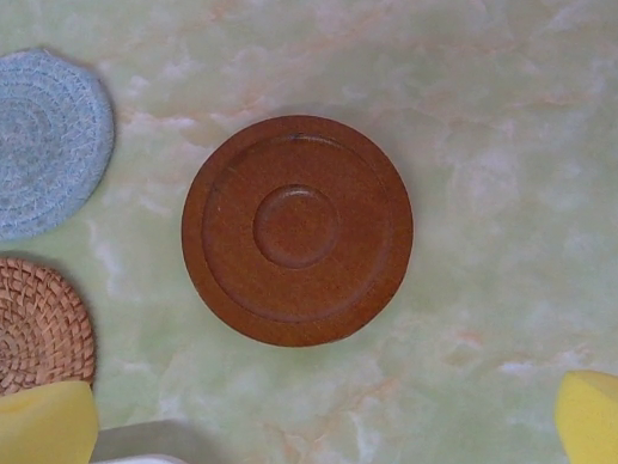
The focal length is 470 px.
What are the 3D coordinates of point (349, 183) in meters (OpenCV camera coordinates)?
(0.019, -0.023, 0.220)

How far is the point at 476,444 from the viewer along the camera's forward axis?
20.6cm

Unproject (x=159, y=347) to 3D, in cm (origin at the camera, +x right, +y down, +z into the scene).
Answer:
(-7.3, 5.6, 22.9)

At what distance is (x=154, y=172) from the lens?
0.241 meters

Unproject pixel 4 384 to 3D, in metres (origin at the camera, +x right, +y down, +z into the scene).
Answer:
(-0.149, 0.075, 0.231)

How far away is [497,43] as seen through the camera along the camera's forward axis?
0.748 feet

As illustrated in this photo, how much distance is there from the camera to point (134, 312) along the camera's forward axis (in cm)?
23.3

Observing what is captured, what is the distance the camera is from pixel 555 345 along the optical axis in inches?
8.15

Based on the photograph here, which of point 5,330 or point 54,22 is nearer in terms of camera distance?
point 5,330

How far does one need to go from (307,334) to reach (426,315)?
0.055 metres

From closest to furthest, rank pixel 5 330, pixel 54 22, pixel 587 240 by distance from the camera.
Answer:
1. pixel 587 240
2. pixel 5 330
3. pixel 54 22

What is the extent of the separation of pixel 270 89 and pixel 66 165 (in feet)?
0.373

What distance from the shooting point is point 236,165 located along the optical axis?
22.7 centimetres

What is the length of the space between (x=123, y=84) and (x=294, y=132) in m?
0.102

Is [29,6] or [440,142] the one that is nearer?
[440,142]

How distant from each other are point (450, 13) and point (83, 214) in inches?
8.51

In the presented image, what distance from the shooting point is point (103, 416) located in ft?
0.749

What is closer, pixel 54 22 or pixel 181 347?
pixel 181 347

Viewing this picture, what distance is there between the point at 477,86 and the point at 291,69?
9.5 cm

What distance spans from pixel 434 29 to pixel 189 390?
0.711ft

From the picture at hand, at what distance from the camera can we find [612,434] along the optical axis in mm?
75

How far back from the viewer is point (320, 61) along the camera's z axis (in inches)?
9.38

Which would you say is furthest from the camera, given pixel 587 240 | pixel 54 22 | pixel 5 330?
pixel 54 22
